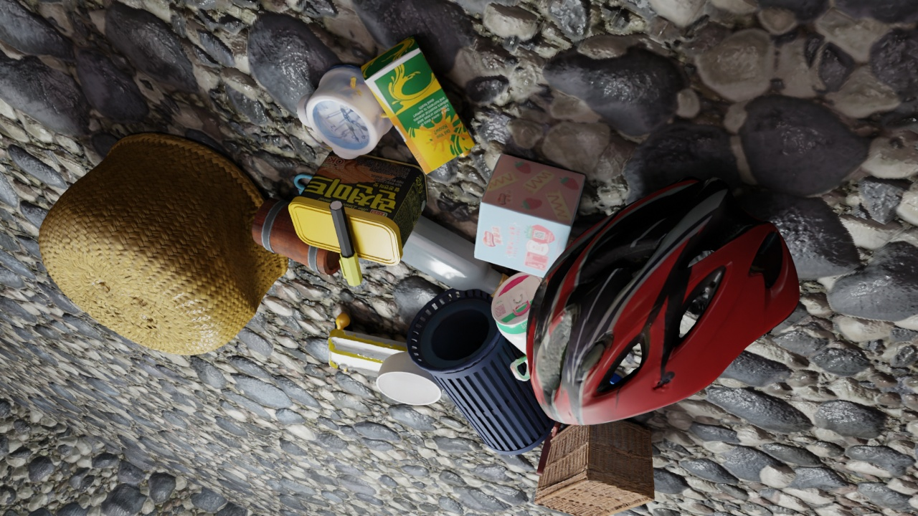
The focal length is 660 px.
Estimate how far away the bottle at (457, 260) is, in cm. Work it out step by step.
Opposite edges: (408, 237), (498, 285)
Physical size across the view ≈ 12.9 cm
Size in the image = sqrt((498 - 408)^2 + (285 - 237)^2) = 102 px
Depth = focal length * physical size / size in the image = 660 * 12.9 / 102 = 83.5 cm
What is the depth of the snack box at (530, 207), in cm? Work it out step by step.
Opposite edges: (540, 163), (510, 268)
Physical size across the view ≈ 11.7 cm
Size in the image = sqrt((540 - 510)^2 + (268 - 163)^2) = 109 px
Depth = focal length * physical size / size in the image = 660 * 11.7 / 109 = 70.8 cm
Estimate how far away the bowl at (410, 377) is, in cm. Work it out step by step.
Opposite edges: (387, 357), (433, 403)
Physical size across the view ≈ 10.3 cm
Size in the image = sqrt((433 - 387)^2 + (403 - 357)^2) = 65 px
Depth = focal length * physical size / size in the image = 660 * 10.3 / 65 = 104.6 cm
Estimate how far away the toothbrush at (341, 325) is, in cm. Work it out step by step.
Opposite edges: (343, 311), (338, 368)
Physical size across the view ≈ 9.8 cm
Size in the image = sqrt((343 - 338)^2 + (368 - 311)^2) = 57 px
Depth = focal length * physical size / size in the image = 660 * 9.8 / 57 = 113.5 cm
